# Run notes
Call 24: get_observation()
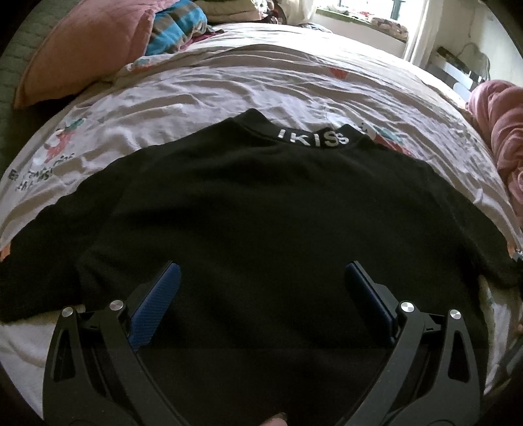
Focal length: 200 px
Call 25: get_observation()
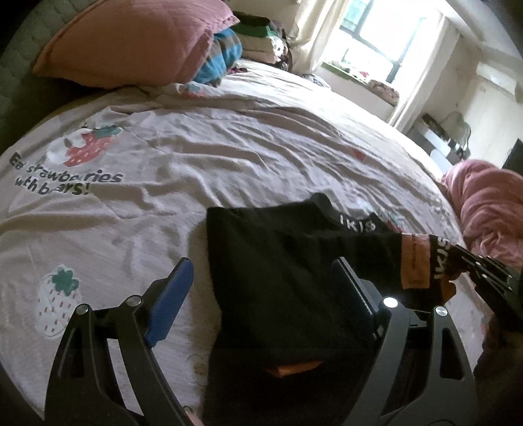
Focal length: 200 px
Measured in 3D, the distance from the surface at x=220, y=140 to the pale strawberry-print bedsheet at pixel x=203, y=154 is 7cm.
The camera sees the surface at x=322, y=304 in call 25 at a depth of 17cm.
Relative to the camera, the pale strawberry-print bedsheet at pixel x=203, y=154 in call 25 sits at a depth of 28cm.
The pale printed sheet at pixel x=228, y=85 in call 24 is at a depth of 29cm.
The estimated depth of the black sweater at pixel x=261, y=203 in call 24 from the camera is 17cm.
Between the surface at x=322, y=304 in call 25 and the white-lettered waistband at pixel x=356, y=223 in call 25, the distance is 17cm.
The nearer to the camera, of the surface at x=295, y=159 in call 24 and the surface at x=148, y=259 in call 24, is the surface at x=148, y=259 in call 24.
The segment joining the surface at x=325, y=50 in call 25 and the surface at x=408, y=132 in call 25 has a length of 175cm.
